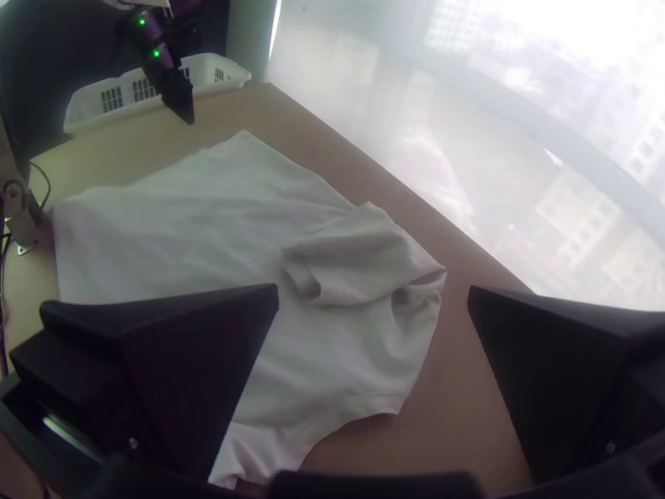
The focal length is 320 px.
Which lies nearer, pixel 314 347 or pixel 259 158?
pixel 314 347

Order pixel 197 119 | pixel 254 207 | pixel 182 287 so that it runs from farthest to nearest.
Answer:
pixel 197 119
pixel 254 207
pixel 182 287

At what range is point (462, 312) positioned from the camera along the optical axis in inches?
16.35

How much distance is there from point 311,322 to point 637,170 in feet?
2.030

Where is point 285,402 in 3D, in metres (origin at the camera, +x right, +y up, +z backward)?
(-0.051, -0.157, -0.298)

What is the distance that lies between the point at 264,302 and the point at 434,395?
1.028ft

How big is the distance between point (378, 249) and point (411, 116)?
520 mm

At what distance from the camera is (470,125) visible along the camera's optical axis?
641 mm

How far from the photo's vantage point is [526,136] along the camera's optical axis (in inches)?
21.44

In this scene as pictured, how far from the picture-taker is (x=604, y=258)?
0.490 meters

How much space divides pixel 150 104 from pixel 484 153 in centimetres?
81.6

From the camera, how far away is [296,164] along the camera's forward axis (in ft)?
1.864

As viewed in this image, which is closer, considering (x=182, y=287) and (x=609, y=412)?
(x=609, y=412)

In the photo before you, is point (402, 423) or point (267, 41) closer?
point (402, 423)

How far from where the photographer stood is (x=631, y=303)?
0.455 meters

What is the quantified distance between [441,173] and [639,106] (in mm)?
523

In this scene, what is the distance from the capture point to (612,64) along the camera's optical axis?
31.6 cm

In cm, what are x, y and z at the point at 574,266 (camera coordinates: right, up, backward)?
(53.2, -5.5, -55.6)

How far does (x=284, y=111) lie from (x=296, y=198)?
12.55 inches

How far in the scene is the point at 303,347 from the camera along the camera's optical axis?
13.37 inches

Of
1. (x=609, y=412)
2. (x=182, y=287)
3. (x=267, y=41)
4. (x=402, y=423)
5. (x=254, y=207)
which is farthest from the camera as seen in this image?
(x=267, y=41)

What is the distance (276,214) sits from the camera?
0.475m

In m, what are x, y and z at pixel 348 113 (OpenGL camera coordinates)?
(0.044, 0.430, -0.942)
